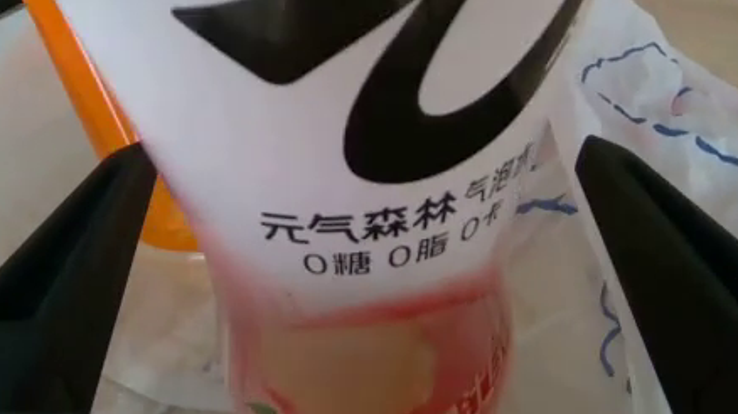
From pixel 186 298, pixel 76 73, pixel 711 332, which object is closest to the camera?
pixel 711 332

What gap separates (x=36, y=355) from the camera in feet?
0.221

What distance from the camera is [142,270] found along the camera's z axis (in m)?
0.170

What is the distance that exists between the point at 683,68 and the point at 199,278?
16.6cm

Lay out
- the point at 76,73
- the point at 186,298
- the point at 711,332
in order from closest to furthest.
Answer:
1. the point at 711,332
2. the point at 76,73
3. the point at 186,298

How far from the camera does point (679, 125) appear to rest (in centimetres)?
14.8

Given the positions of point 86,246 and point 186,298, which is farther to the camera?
point 186,298

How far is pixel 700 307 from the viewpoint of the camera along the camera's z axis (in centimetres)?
8.7

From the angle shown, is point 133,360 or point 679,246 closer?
point 679,246

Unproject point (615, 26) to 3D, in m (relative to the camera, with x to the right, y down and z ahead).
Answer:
(0.081, -0.060, 0.183)

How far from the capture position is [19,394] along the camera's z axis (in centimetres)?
6.4

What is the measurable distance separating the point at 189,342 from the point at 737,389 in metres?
0.129

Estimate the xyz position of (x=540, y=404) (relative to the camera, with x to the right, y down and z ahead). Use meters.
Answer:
(0.044, 0.051, 0.148)

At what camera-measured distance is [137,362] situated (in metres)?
0.154

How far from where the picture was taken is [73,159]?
0.168 metres

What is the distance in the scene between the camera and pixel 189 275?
16.9cm

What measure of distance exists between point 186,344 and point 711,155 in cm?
14.9

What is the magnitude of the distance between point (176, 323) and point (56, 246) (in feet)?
0.265

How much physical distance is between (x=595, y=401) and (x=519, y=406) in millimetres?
18

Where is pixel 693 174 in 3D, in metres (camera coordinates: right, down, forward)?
(0.080, -0.008, 0.141)

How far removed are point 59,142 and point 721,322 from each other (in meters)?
0.170

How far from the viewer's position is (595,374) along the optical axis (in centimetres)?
15.0
